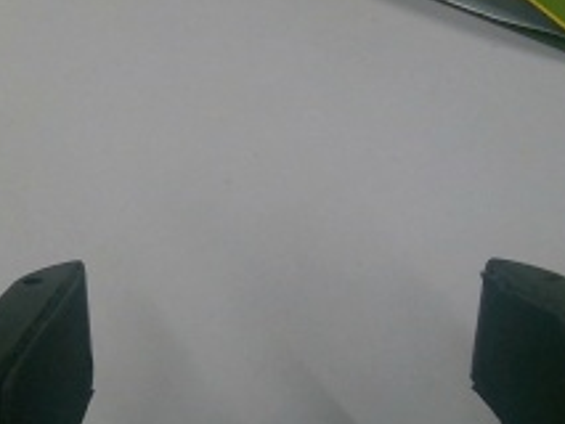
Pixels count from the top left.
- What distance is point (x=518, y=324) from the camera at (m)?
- 0.09 m.
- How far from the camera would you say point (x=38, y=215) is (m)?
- Maybe 0.16 m.
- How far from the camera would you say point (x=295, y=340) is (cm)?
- Close to 14 cm.
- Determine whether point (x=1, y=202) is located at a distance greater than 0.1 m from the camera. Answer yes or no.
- yes
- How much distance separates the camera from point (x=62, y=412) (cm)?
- Approximately 8 cm.
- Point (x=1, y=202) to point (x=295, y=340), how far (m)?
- It's about 0.10 m.
